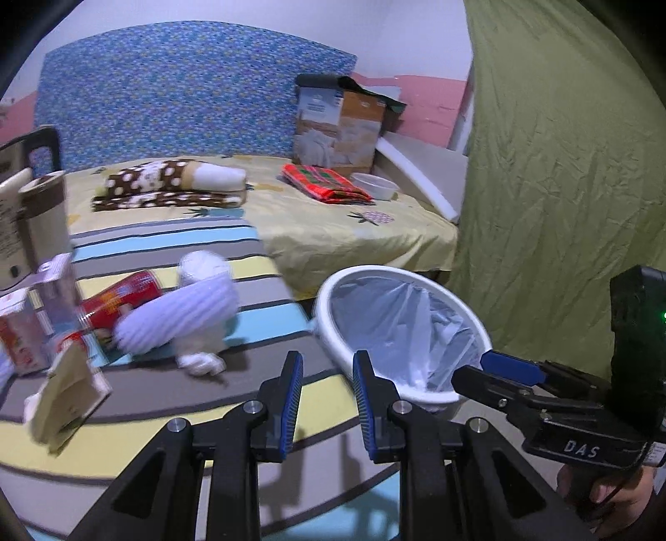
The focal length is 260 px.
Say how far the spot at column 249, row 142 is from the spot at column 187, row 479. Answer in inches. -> Roughly 60.8 inches.
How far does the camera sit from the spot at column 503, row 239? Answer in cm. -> Roughly 83.6 centimetres.
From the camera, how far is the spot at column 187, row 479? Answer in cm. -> Roughly 5.0 centimetres.
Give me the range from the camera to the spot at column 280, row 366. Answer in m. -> Roughly 0.216 metres.
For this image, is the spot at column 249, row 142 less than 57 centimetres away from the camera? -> No.
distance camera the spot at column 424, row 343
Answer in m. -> Roughly 0.407 metres.
